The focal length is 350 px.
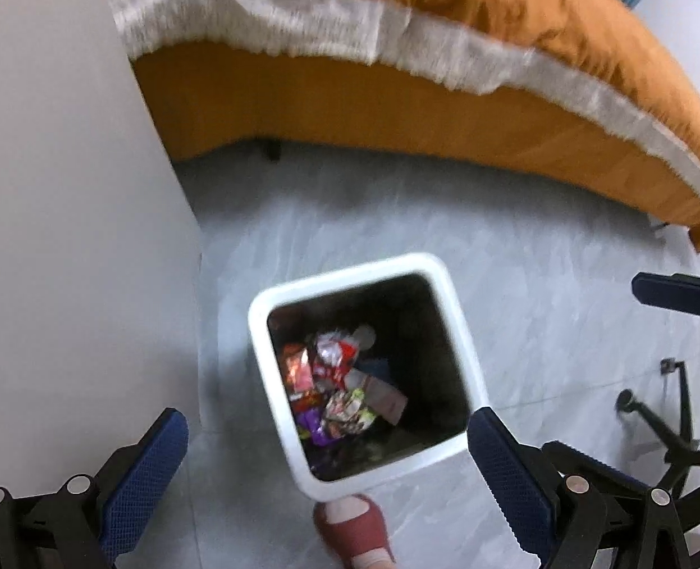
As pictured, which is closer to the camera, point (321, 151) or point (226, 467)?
point (226, 467)

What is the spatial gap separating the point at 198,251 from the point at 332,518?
501 millimetres

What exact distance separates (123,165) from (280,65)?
0.277 m

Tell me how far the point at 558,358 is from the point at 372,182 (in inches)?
23.30

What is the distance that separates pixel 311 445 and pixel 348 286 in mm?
285

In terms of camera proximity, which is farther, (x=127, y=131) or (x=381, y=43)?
(x=381, y=43)

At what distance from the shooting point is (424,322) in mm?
403

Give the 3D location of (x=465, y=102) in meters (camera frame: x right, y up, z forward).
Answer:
(0.190, 0.298, 0.485)

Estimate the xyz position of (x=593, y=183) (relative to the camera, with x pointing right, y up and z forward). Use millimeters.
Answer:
(622, 273, 692)

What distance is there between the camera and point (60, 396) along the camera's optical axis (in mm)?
135

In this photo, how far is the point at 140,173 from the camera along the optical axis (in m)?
0.269

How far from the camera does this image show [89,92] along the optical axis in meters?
0.155

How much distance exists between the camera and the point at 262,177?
2.298ft

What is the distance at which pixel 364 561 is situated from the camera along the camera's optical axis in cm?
42.8

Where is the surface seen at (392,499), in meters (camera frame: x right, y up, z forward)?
(0.086, -0.390, 0.542)

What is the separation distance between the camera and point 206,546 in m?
0.449

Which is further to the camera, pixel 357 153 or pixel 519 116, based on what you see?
pixel 357 153

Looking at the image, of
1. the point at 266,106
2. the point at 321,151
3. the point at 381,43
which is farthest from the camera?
the point at 321,151

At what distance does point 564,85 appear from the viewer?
0.394 metres

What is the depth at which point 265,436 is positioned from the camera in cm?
54.2

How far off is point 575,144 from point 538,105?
173mm

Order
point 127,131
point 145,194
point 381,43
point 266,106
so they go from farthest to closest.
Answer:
point 266,106 > point 381,43 > point 145,194 > point 127,131

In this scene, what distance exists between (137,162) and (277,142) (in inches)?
19.06
